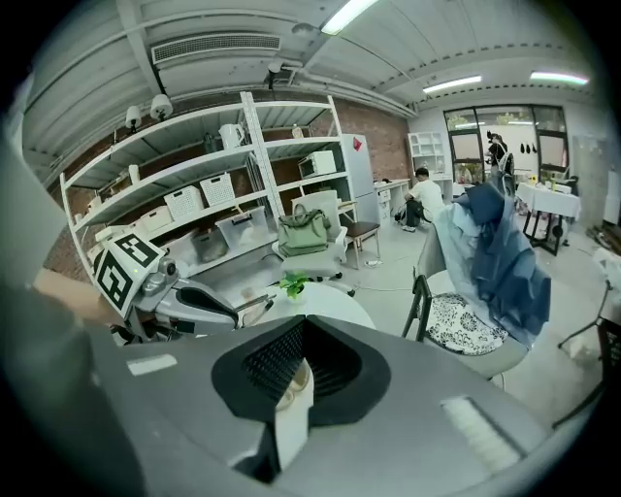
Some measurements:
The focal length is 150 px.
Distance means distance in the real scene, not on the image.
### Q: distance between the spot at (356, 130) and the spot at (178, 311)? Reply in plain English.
The straight-line distance between the spot at (356, 130) and the spot at (178, 311) is 3.304 metres.

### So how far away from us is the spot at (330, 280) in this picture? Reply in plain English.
From the viewpoint of this photo, the spot at (330, 280) is 1.480 metres away.

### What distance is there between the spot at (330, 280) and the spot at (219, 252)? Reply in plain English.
As the crow flies, the spot at (330, 280) to the spot at (219, 252) is 1.082 metres.

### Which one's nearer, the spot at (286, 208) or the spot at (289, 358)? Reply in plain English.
Between the spot at (289, 358) and the spot at (286, 208), the nearer to the camera turns out to be the spot at (289, 358).

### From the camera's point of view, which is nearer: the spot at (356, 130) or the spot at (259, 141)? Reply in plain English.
Weighing the spot at (356, 130) against the spot at (259, 141) for camera distance, the nearer is the spot at (259, 141).

